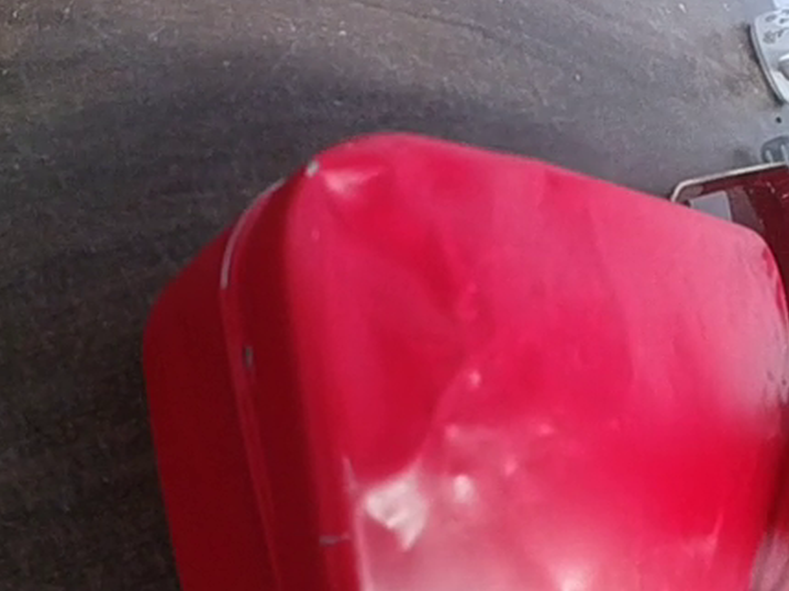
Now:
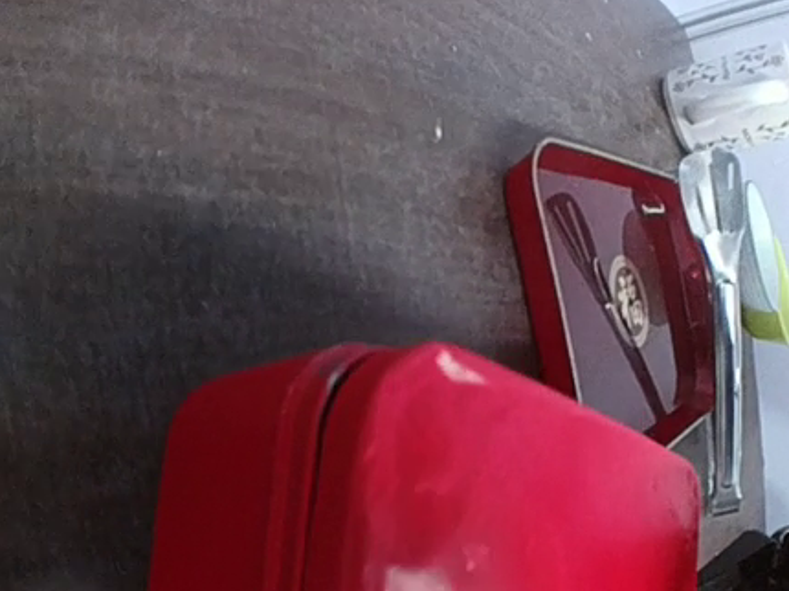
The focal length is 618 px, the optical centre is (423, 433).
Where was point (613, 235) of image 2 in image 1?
hidden
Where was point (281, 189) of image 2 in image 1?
hidden
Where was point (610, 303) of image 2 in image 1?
hidden
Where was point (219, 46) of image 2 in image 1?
hidden
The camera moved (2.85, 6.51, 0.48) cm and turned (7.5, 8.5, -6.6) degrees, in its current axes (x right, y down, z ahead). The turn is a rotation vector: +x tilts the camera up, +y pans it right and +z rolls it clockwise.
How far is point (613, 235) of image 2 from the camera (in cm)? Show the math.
In image 1: hidden, so can't triangulate
Depth by eye ≈ 33.9 cm
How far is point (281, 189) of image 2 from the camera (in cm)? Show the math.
In image 1: hidden, so can't triangulate
Depth by eye ≈ 17.3 cm
